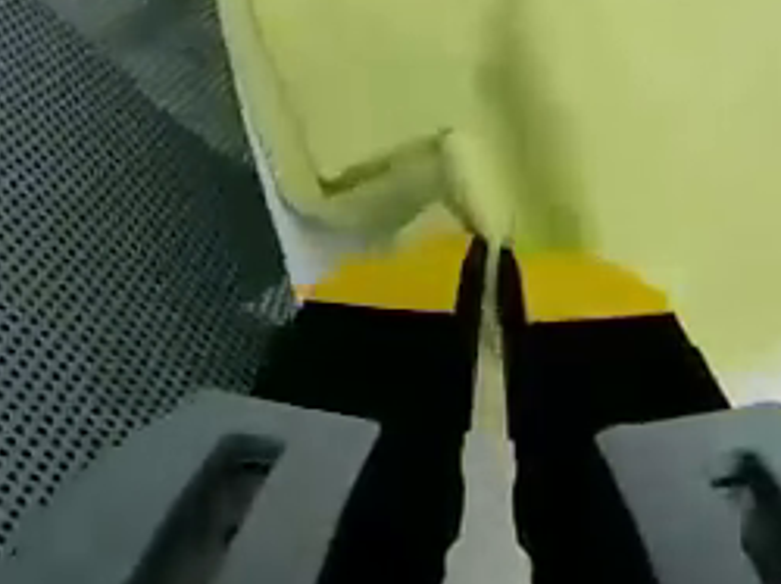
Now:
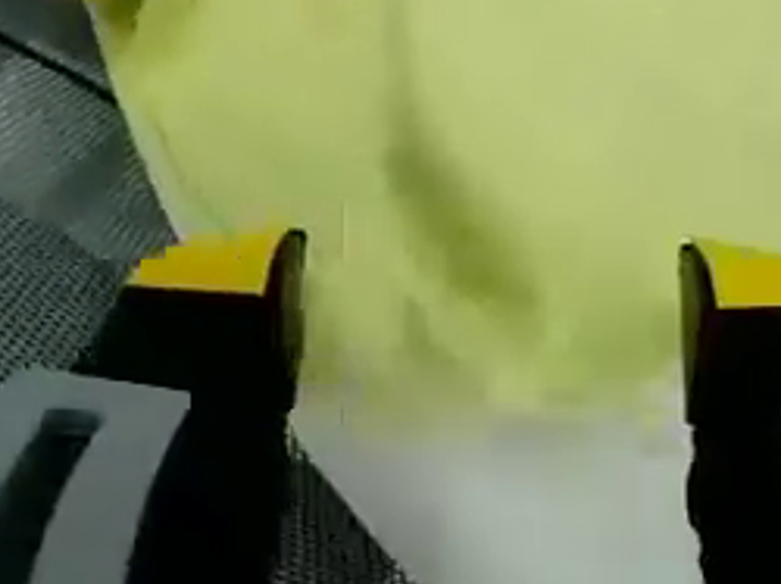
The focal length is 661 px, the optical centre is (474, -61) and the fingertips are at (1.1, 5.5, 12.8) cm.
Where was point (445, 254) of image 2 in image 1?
[522, 193]
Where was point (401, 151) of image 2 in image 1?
[496, 66]
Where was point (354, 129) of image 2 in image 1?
[452, 28]
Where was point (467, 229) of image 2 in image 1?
[550, 171]
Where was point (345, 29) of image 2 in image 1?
out of view
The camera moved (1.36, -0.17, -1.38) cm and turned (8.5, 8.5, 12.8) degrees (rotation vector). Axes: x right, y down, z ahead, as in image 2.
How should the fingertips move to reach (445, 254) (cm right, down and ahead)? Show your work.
Match in image 1: (522, 193)
Lens distortion: too large to triangulate
Depth ≈ 16.2 cm
Right of the camera ≈ -0.8 cm
Down from the camera ≈ 8.4 cm
Offset = (right, down, depth) − fingertips = (-0.8, 8.4, 16.2) − (1.1, 5.5, 12.8) = (-1.9, 2.9, 3.4) cm
Between the fingers? no
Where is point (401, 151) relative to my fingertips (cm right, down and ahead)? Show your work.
Match in image 1: (496, 66)
Lens distortion: too large to triangulate
Depth ≈ 19.0 cm
Right of the camera ≈ -2.2 cm
Down from the camera ≈ 6.4 cm
Offset = (right, down, depth) − fingertips = (-2.2, 6.4, 19.0) − (1.1, 5.5, 12.8) = (-3.3, 0.9, 6.2) cm
Between the fingers? no
